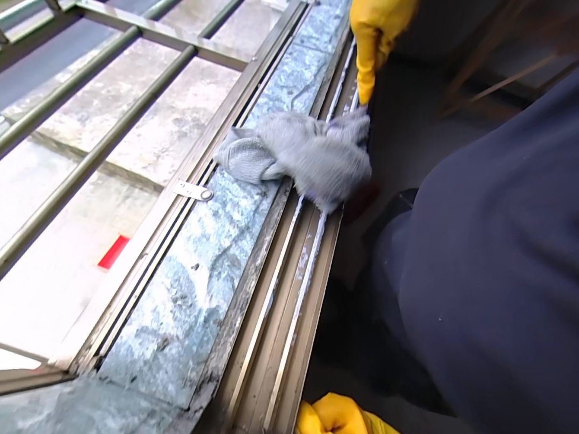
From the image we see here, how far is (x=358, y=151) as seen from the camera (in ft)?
1.014

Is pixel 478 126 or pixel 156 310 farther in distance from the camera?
pixel 478 126

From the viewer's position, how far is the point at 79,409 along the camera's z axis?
0.157 meters

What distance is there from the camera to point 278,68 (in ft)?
1.508

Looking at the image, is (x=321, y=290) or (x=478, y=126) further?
(x=478, y=126)

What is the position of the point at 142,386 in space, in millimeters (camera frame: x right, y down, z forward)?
(-133, 153, 229)

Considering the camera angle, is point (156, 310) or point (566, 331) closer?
point (566, 331)

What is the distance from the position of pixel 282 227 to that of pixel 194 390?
7.47 inches

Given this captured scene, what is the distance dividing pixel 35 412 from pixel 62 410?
1.3cm

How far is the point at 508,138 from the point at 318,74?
1.137 feet

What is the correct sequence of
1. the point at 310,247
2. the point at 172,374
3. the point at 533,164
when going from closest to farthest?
the point at 533,164, the point at 172,374, the point at 310,247

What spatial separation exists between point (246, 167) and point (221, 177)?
50 mm

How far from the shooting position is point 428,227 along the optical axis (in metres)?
0.228

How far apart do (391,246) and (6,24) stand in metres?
0.823

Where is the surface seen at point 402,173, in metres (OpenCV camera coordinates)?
(0.998, -0.385, 2.242)

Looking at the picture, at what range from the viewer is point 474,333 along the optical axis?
0.180m

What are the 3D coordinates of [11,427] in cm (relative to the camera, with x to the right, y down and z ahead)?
(-13.1, 10.0, 12.0)

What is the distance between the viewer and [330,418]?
9.52 inches

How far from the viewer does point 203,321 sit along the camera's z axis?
0.839 feet

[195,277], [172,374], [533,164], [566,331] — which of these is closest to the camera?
[566,331]

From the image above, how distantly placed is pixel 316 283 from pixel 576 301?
0.198 meters

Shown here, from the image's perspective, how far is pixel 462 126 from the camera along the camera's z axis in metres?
1.945

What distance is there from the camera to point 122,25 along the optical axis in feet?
1.517
